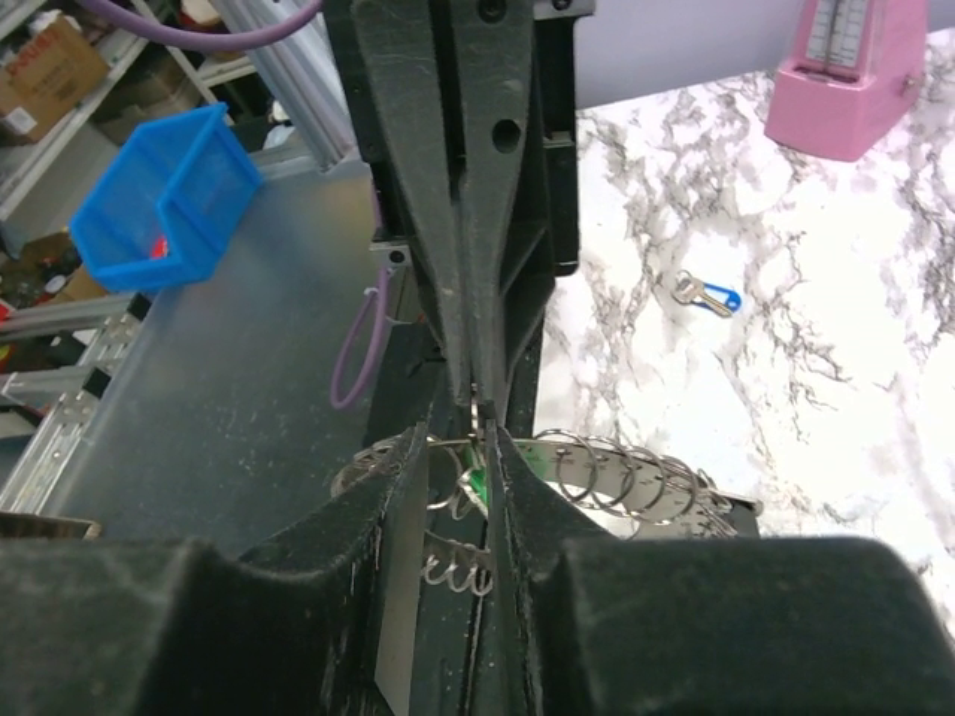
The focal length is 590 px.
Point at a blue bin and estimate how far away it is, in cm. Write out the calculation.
Location: (135, 215)
Endpoints: (111, 289), (226, 127)
Size in pixels = √((226 - 111)² + (289 - 127)²) = 199 px
Physical size ≈ 26.2 cm
Distance from the camera = focal length · physical size / size in pixels = 590 · 26.2 / 199 = 77.7 cm
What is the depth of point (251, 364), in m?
0.63
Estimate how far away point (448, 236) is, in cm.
16.3
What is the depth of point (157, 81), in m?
2.33
